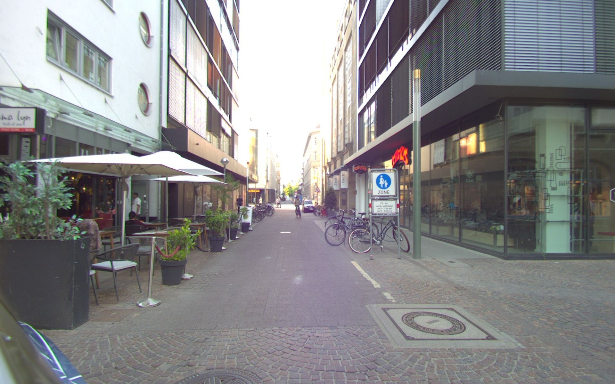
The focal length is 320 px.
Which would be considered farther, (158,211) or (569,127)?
(158,211)

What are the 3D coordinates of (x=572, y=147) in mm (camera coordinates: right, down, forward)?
(6721, -1057, 7952)

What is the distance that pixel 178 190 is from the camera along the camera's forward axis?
17.2m

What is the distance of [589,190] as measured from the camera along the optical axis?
7.71m

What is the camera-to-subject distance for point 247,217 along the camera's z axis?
1598 centimetres

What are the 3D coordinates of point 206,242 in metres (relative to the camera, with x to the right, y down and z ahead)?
(-3.34, 1.74, 11.12)

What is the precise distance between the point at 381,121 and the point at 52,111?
14.4 m

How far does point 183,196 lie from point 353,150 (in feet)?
46.4

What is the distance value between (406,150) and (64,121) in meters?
12.2

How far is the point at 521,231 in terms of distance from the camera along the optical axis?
331 inches

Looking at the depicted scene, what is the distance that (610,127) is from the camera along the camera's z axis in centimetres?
768

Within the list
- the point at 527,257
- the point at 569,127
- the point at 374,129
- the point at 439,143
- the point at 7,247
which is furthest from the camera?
the point at 374,129

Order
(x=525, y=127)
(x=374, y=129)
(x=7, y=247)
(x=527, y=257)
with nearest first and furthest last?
(x=7, y=247), (x=527, y=257), (x=525, y=127), (x=374, y=129)

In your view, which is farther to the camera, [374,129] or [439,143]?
[374,129]

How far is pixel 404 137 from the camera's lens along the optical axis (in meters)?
12.9

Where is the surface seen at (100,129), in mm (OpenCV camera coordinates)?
(-6467, -1907, 10200)

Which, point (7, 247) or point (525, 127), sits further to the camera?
point (525, 127)

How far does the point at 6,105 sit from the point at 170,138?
310 inches

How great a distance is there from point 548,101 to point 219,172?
9446mm

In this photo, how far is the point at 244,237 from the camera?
42.8 feet

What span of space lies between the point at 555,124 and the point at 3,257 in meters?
11.1

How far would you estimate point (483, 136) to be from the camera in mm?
10974

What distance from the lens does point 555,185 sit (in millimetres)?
8090
